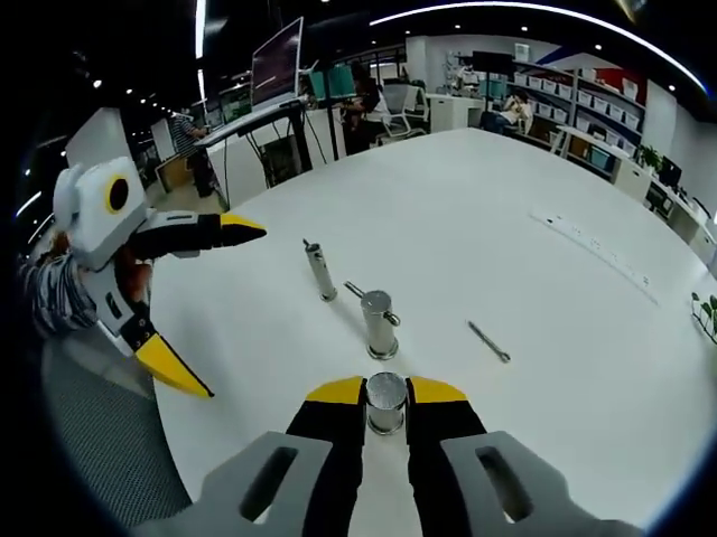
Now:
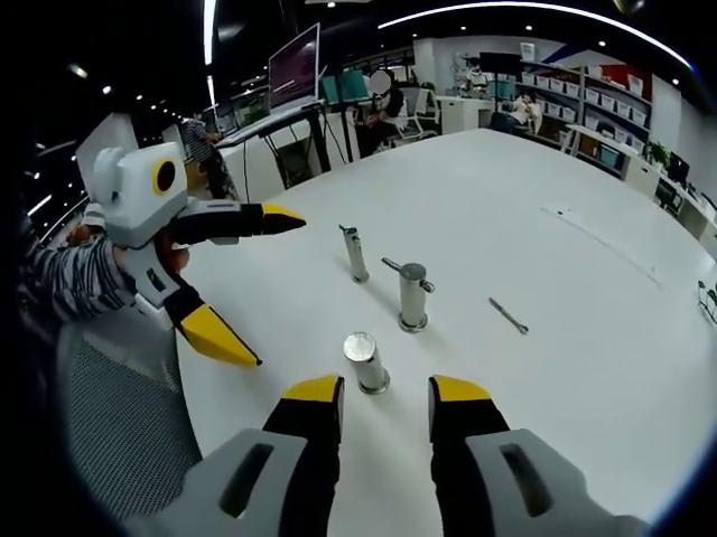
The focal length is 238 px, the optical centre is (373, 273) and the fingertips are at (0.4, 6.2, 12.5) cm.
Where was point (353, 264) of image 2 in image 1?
[319, 282]
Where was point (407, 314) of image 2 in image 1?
[375, 342]
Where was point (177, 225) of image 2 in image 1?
[137, 240]
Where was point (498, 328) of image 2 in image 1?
[477, 356]
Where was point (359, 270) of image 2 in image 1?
[325, 288]
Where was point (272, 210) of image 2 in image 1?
[231, 221]
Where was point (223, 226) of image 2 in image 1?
[183, 239]
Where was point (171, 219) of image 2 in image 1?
[130, 236]
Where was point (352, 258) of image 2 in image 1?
[317, 276]
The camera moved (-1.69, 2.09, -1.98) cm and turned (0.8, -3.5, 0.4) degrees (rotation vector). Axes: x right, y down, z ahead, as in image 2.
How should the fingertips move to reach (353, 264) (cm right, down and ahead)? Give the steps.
Same point in image 1: (319, 282)
Lens distortion: small
With the camera's turn undone = (319, 282) rotated by (-0.8, 3.5, -0.4) degrees = (334, 286)
Parallax in y = 286 − 264 = 22 px
Pixels from centre = 286 − 273 = 13 px
Depth = (focal length × move down − pixels from centre × move ahead) ÷ parallax = (238 × 2.09 − 13 × (-1.98)) ÷ 22 = (497.42 − (-25.74)) ÷ 22 = 523.16 ÷ 22 = 23.8 cm
Right of the camera = (x − centre x) × depth ÷ focal length = (353 − 373) × 23.8 ÷ 238 = -2.0 cm
Down from the camera = (y − centre y) × depth ÷ focal length = (264 − 273) × 23.8 ÷ 238 = -0.9 cm
Offset = (right, down, depth) − fingertips = (-2.0, -0.9, 23.8) − (0.4, 6.2, 12.5) = (-2.4, -7.1, 11.3) cm
Between the fingers? no
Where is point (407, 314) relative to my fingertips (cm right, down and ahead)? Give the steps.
Same point in image 1: (375, 342)
Lens distortion: small
With the camera's turn undone = (375, 342) rotated by (-0.8, 3.5, -0.4) degrees = (390, 346)
Parallax in y = 346 − 314 = 32 px
Pixels from centre = 346 − 273 = 73 px
Depth = (focal length × move down − pixels from centre × move ahead) ÷ parallax = (238 × 2.09 − 73 × (-1.98)) ÷ 32 = (497.42 − (-144.54)) ÷ 32 = 641.96 ÷ 32 = 20.1 cm
Right of the camera = (x − centre x) × depth ÷ focal length = (407 − 373) × 20.1 ÷ 238 = 2.9 cm
Down from the camera = (y − centre y) × depth ÷ focal length = (314 − 273) × 20.1 ÷ 238 = 3.5 cm
Offset = (right, down, depth) − fingertips = (2.9, 3.5, 20.1) − (0.4, 6.2, 12.5) = (2.5, -2.7, 7.6) cm
Between the fingers? no
